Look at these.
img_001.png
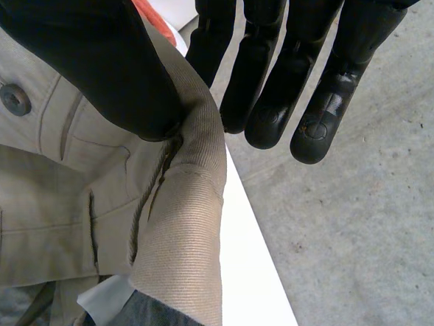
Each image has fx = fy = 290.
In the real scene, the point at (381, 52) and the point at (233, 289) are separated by 60.9 cm, point to point.
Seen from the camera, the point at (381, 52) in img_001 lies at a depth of 65.6 cm.
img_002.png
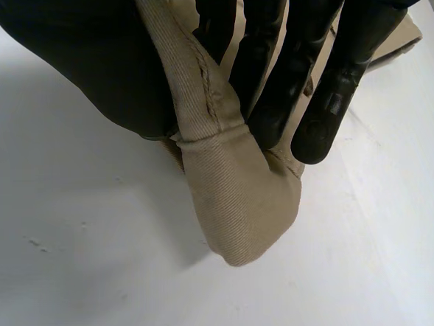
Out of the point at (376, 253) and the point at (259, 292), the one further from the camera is the point at (376, 253).
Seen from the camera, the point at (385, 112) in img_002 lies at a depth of 29.2 cm.
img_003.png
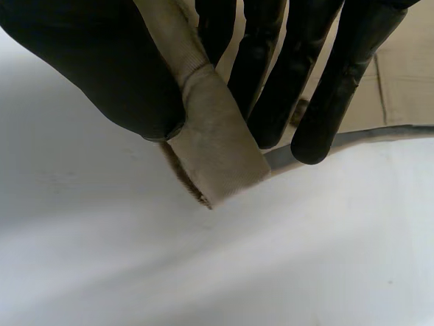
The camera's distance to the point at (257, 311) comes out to 18.3 cm.
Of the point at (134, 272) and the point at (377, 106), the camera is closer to the point at (134, 272).
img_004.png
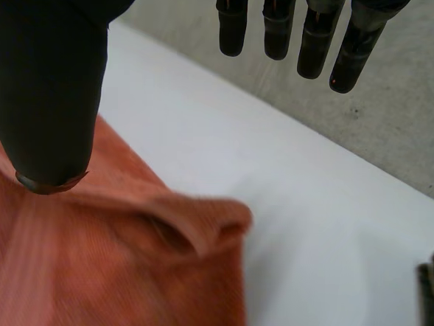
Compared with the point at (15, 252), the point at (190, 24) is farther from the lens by 49.4 cm.
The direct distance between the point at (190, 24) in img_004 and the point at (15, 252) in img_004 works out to 65.0 cm.
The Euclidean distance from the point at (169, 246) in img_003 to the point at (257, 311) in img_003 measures 7.1 cm.
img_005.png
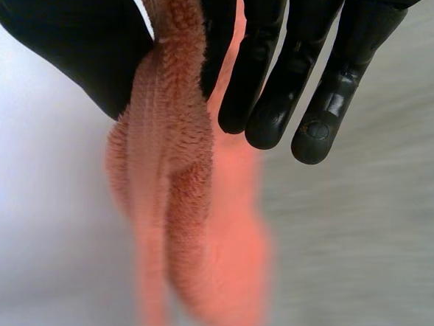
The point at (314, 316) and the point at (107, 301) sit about 37.9 cm from each other.
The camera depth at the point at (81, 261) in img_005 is 35.8 cm.
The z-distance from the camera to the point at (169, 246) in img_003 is 16.7 cm.
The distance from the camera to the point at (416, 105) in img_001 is 60.7 cm.
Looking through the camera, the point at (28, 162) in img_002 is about 11.0 cm away.
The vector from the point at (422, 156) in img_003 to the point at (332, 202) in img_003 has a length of 11.1 cm.
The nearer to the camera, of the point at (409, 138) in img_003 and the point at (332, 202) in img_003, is the point at (332, 202) in img_003.
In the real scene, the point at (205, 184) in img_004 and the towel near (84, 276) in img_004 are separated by 16.8 cm, point to point.
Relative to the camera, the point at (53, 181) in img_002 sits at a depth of 11.3 cm.
